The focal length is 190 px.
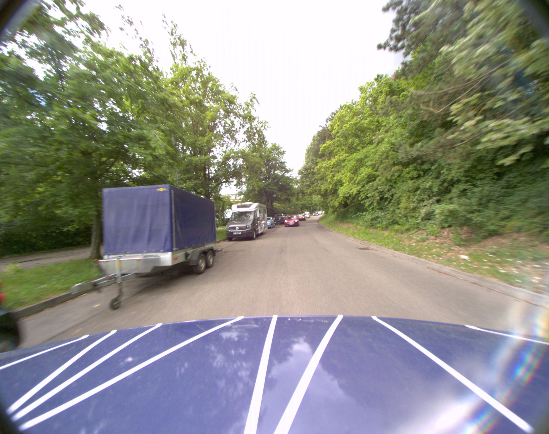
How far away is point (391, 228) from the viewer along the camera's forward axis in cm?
1029

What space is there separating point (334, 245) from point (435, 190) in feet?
16.2

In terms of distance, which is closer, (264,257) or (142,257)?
(142,257)

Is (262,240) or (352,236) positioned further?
(262,240)

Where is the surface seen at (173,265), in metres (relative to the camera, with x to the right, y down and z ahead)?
(-2.34, 1.06, 4.44)

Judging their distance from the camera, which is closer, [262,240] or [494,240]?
[494,240]

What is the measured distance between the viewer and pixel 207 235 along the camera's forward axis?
6.70 metres

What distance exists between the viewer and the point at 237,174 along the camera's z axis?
1853 centimetres

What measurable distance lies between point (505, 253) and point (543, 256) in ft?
1.85

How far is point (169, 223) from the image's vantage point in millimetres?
5140

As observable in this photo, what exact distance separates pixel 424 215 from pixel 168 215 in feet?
30.3

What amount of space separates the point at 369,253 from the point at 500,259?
3908mm

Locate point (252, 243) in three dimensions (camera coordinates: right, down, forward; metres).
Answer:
(-1.51, 1.59, 12.66)

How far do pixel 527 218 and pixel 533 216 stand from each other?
0.12 metres

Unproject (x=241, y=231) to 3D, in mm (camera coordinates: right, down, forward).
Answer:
(-2321, 868, 13230)

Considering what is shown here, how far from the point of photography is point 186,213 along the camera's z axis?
17.5 ft

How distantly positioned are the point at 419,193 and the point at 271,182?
79.0ft

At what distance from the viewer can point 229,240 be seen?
14.0 meters

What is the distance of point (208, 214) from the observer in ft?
22.8

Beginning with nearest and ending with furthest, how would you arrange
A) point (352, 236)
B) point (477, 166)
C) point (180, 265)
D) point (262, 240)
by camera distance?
point (180, 265) → point (477, 166) → point (352, 236) → point (262, 240)

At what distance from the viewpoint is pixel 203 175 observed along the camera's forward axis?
1937 centimetres

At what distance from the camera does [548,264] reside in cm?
386

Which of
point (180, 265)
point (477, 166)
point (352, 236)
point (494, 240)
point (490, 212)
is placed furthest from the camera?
point (352, 236)
